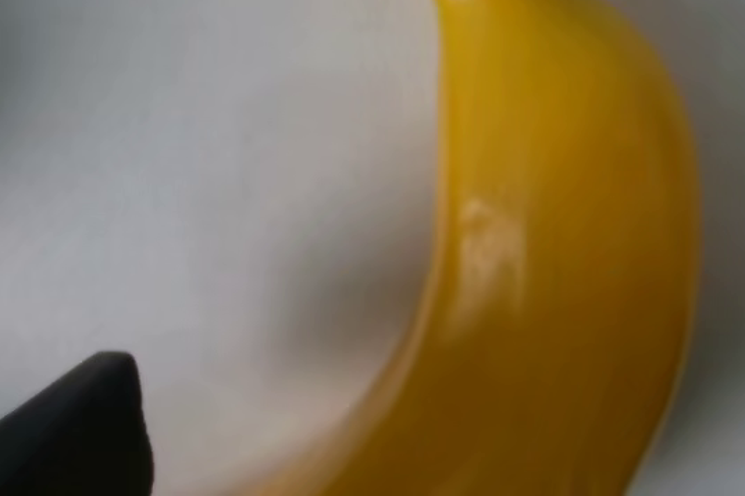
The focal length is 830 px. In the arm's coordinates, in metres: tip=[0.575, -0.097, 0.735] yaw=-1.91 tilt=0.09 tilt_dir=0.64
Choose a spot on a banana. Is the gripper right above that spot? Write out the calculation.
Banana: pixel (578, 246)
Spot straight below the gripper: (467, 382)
Gap right in the picture ≈ 0.014 m
Gap up in the picture ≈ 0.022 m
Picture right, in the arm's axes = (cos(yaw), sin(yaw)) = (cos(-1.91), sin(-1.91)) = (-0.333, -0.943)
Picture up, in the arm's axes = (-sin(yaw), cos(yaw)) = (0.943, -0.333)
Move = gap right * picture right + gap up * picture up = 0.014 * (-0.333, -0.943) + 0.022 * (0.943, -0.333) = (0.016, -0.021) m
Target = tip + move = (0.575, -0.097) + (0.016, -0.021) = (0.591, -0.118) m
Distance to move = sqrt(0.016^2 + (-0.021)^2) = 0.026 m
Lined up (within 0.02 m)? 0.026 >= 0.02, so no
